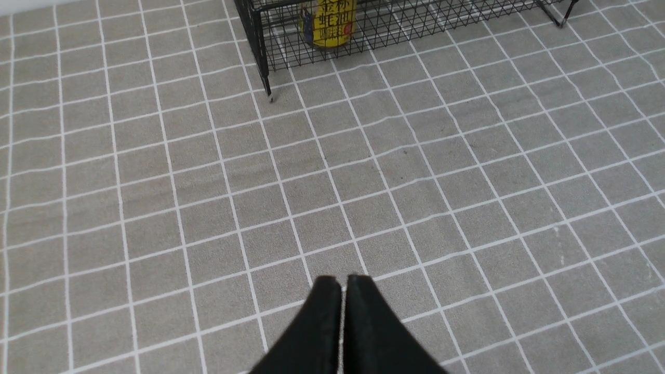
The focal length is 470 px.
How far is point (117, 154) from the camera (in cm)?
46.0
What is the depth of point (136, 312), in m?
0.381
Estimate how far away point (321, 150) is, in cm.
46.6
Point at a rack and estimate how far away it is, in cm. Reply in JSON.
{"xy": [258, 47], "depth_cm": 42.9}
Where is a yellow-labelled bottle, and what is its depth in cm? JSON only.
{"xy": [329, 23], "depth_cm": 44.7}
